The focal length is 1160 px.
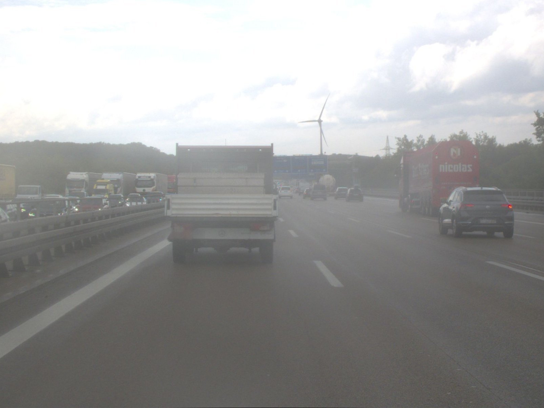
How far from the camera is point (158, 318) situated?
13.7 m

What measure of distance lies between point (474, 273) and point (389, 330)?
8.33 m

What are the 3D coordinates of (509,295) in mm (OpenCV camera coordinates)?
(3367, 1297, 16563)

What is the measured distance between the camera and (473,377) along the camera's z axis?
9378 millimetres

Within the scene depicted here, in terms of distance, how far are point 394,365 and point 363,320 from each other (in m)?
3.15

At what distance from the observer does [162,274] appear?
2005 centimetres

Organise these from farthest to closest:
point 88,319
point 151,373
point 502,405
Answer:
point 88,319 → point 151,373 → point 502,405

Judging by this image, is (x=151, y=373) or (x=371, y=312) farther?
(x=371, y=312)

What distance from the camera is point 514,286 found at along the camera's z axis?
17901mm

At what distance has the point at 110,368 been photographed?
32.2 feet

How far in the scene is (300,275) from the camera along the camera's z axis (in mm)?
19875

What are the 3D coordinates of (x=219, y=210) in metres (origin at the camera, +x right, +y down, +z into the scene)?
(-0.90, 0.11, 19.90)

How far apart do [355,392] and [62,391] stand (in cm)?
219

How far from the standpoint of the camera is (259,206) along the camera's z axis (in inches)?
784

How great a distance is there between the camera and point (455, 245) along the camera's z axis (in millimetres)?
30108

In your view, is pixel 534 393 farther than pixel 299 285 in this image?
No

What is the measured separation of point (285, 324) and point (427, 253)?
14.2 m

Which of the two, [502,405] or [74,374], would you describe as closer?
[502,405]

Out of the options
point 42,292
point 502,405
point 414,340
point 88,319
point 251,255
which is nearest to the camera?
point 502,405

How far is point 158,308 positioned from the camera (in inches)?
572

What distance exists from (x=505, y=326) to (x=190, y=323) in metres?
3.48

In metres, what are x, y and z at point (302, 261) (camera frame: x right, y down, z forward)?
(0.61, 1.16, 23.69)

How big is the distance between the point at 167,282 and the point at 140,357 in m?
8.08
